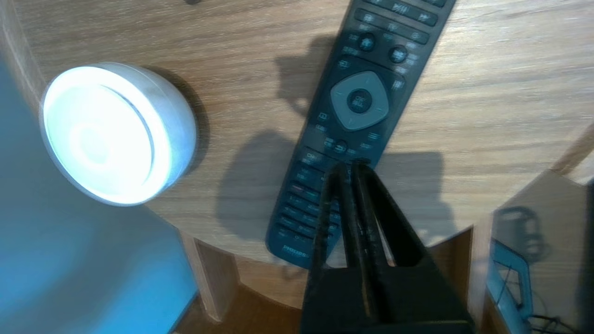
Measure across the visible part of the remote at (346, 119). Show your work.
Physical span ≈ 5.0 cm
Endpoints: (311, 102), (388, 139)
Span in pixels = √((388 - 311)² + (139 - 102)²) = 85 px
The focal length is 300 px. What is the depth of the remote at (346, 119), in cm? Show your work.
Distance = focal length × physical span / span in pixels = 300 × 5.0 / 85 = 17.6 cm
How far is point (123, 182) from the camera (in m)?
0.18
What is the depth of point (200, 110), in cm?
21.6
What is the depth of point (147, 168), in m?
0.17
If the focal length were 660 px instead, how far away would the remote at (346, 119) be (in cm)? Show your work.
Distance = focal length × physical span / span in pixels = 660 × 5.0 / 85 = 38.8 cm
